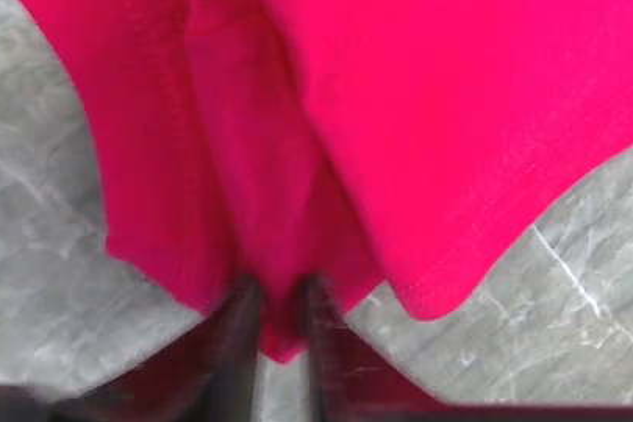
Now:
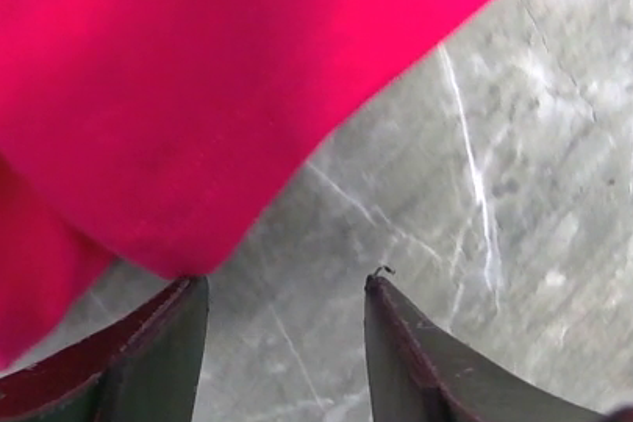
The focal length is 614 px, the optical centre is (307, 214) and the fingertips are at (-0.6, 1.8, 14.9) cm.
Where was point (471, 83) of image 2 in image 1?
out of view
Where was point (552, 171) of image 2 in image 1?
out of view
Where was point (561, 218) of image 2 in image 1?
out of view
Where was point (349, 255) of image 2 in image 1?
[575, 341]
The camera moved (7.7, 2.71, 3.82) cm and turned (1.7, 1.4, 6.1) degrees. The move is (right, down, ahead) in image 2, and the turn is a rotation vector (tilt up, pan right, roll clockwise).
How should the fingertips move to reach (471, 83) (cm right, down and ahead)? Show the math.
In image 1: out of view, so can't triangulate
Estimated depth ~ 15.7 cm
Right of the camera = (x - centre x) * depth / focal length = (471 - 307) * 15.7 / 614 = 4.2 cm
Down from the camera = (y - centre y) * depth / focal length = (83 - 214) * 15.7 / 614 = -3.3 cm
From the fingertips = (right, down, depth) - fingertips = (4.2, -3.3, 15.7) - (-0.6, 1.8, 14.9) = (4.8, -5.1, 0.8) cm
Between the fingers? no
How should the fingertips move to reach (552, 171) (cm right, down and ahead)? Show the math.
In image 1: out of view, so can't triangulate
Estimated depth ~ 17.7 cm
Right of the camera = (x - centre x) * depth / focal length = (552 - 307) * 17.7 / 614 = 7.1 cm
Down from the camera = (y - centre y) * depth / focal length = (171 - 214) * 17.7 / 614 = -1.2 cm
From the fingertips = (right, down, depth) - fingertips = (7.1, -1.2, 17.7) - (-0.6, 1.8, 14.9) = (7.7, -3.0, 2.8) cm
Between the fingers? no
